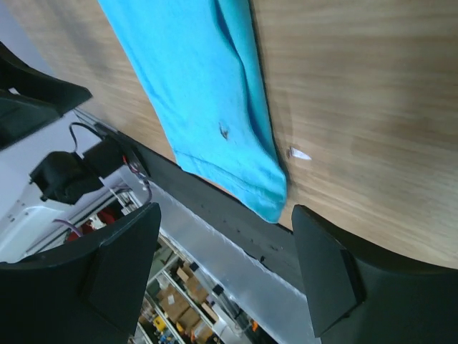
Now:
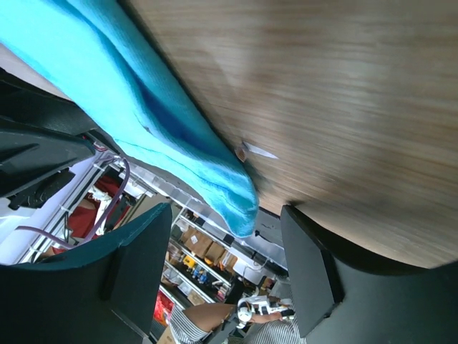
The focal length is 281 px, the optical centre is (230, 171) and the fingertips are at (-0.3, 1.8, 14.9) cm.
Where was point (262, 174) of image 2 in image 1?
[294, 178]
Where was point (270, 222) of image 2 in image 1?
[280, 242]
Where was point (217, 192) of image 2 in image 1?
[255, 192]
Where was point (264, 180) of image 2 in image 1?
[293, 185]
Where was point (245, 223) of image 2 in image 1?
[274, 211]
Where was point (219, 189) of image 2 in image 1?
[257, 189]
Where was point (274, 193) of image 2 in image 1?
[296, 198]
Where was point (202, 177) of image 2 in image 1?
[245, 181]
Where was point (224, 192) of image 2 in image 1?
[260, 191]
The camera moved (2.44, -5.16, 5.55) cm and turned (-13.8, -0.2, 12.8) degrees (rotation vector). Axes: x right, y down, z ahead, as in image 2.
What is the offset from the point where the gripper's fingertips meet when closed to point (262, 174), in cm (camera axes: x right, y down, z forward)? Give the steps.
Same point in image 1: (294, 178)
Lens distortion: small
With the camera's turn undone = (294, 178) rotated by (13.8, 0.2, -12.8) degrees = (289, 95)
Shift in y = 95 - 174 = -79 px
Pixels from centre = 95 - 171 = -76 px
Depth = (focal length × move down - pixels from centre × move ahead) / shift = (281 × (-5.16) - (-76) × 5.55) / (-79) = (-1449.96 - (-421.8)) / (-79) = -1028.16 / (-79) = 13.0 cm
Right of the camera = (x - centre x) × depth / focal length = (262 - 230) × 13.0 / 281 = 1.5 cm
Down from the camera = (y - centre y) × depth / focal length = (174 - 171) × 13.0 / 281 = 0.1 cm
From the fingertips = (right, down, depth) - fingertips = (1.5, 0.1, 13.0) - (-0.3, 1.8, 14.9) = (1.8, -1.7, -1.9) cm
Would closing now pinch that exact spot? no
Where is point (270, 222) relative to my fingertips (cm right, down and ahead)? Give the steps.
Same point in image 1: (280, 242)
Lens distortion: small
With the camera's turn undone = (280, 242) rotated by (13.8, 0.2, -12.8) degrees = (286, 161)
Shift in y = 161 - 222 = -61 px
Pixels from centre = 161 - 171 = -10 px
Depth = (focal length × move down - pixels from centre × move ahead) / shift = (281 × (-5.16) - (-10) × 5.55) / (-61) = (-1449.96 - (-55.5)) / (-61) = -1394.46 / (-61) = 22.9 cm
Right of the camera = (x - centre x) × depth / focal length = (270 - 230) × 22.9 / 281 = 3.3 cm
Down from the camera = (y - centre y) × depth / focal length = (222 - 171) × 22.9 / 281 = 4.2 cm
From the fingertips = (right, down, depth) - fingertips = (3.3, 4.2, 22.9) - (-0.3, 1.8, 14.9) = (3.6, 2.4, 8.0) cm
Would closing now pinch that exact spot? no
